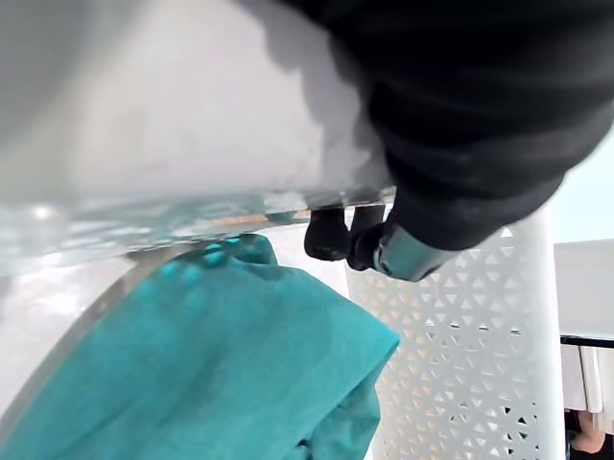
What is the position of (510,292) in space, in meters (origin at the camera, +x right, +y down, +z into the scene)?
(0.111, 0.031, 0.164)

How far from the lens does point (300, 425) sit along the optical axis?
0.440ft

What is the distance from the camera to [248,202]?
65mm

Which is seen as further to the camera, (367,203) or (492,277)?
(492,277)

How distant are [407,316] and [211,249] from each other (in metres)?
0.145

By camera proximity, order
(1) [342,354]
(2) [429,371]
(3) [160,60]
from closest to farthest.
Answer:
(3) [160,60], (1) [342,354], (2) [429,371]

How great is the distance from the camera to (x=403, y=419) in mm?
219

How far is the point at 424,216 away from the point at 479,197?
0.039 feet

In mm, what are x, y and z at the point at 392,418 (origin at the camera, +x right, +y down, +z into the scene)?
(61, 140, 225)

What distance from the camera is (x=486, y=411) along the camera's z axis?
0.591 ft

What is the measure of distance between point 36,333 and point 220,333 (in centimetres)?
7.1

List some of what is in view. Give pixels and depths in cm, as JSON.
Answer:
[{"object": "teal garment", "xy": [193, 364], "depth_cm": 12.8}]

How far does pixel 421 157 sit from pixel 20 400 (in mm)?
163

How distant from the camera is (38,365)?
0.115m

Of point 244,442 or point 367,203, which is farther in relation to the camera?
point 244,442

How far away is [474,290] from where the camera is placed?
0.583ft

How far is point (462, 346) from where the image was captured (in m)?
0.187

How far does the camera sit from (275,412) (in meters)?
0.132
